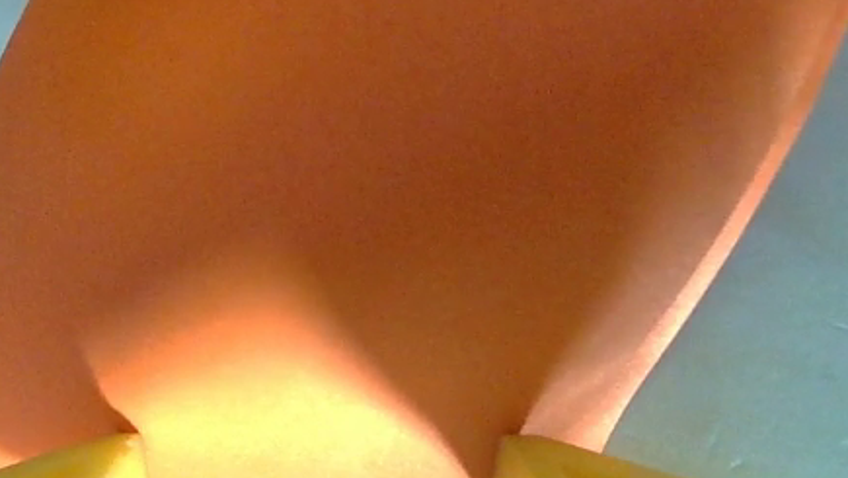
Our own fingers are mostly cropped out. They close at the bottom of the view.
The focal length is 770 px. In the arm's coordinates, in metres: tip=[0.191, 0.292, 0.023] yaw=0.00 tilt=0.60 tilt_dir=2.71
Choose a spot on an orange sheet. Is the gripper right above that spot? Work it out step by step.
Orange sheet: pixel (402, 88)
Where the gripper would land: (351, 447)
Error right in the image ≈ 0.003 m
Error up in the image ≈ 0.046 m
Image right, in the arm's axes = (cos(yaw), sin(yaw)) = (cos(0.00), sin(0.00)) = (1.000, 0.000)
Image up, in the arm's axes = (-sin(yaw), cos(yaw)) = (0.000, 1.000)
Move = error right × image right + error up × image up = 0.003 × (1.000, 0.000) + 0.046 × (0.000, 1.000) = (0.003, 0.046) m
New position = tip + move = (0.191, 0.292) + (0.003, 0.046) = (0.194, 0.338) m
Length of the move = √(0.003² + 0.046²) = 0.046 m
Lined up (within 0.02 m)? 0.046 ≥ 0.02, so no
